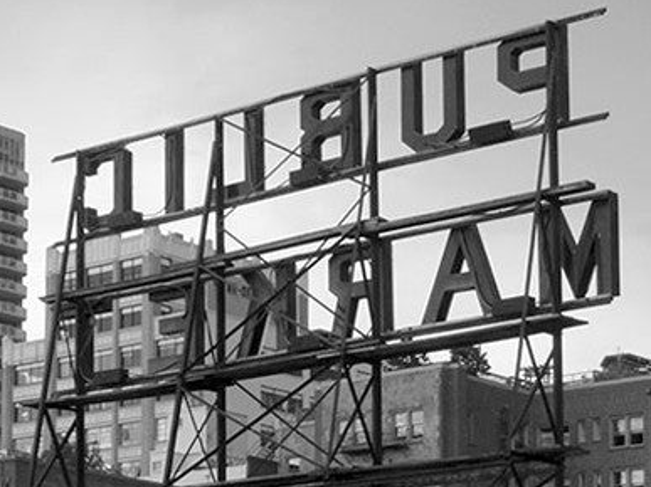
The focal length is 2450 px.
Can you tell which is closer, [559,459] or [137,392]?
[559,459]

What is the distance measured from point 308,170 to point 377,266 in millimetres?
3144

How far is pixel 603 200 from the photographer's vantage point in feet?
163

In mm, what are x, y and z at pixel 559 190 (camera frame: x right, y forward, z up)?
(4732, 49684, 1071)

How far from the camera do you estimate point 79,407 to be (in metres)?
59.3

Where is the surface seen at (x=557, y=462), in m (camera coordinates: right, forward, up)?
(4.62, 48.70, -4.37)

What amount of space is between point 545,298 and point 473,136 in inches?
166

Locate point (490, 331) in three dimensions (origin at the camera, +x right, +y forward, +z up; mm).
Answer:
(3471, 51574, -1859)

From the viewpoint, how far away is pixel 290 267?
55577 mm

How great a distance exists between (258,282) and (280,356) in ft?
9.12

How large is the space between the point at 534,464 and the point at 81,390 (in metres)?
11.9

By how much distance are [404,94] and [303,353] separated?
609 centimetres

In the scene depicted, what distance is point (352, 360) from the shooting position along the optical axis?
175 ft

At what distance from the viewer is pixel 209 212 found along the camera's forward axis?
56.5 metres

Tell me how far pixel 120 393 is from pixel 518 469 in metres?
11.4

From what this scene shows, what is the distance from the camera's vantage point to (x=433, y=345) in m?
52.1

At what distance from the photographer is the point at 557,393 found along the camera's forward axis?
163 ft

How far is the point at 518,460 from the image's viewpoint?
47985 millimetres

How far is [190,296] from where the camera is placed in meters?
56.7
